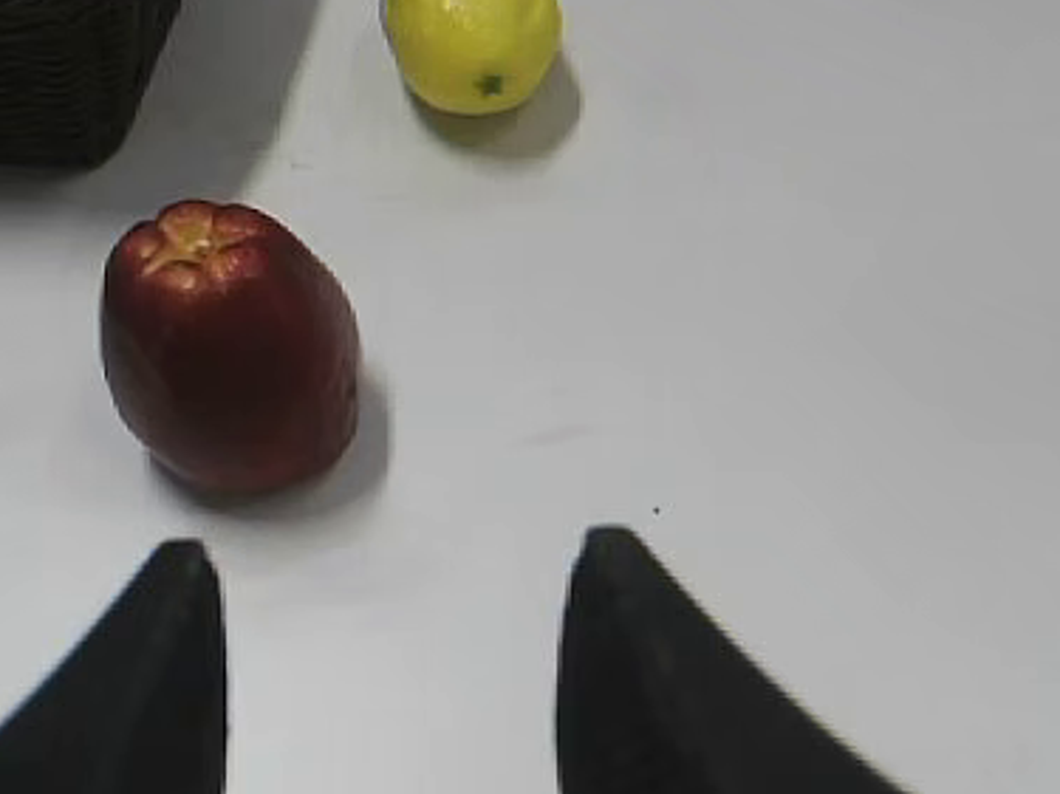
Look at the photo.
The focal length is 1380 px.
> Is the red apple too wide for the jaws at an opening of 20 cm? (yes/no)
No.
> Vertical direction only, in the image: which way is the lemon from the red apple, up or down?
Up.
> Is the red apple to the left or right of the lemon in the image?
Left.
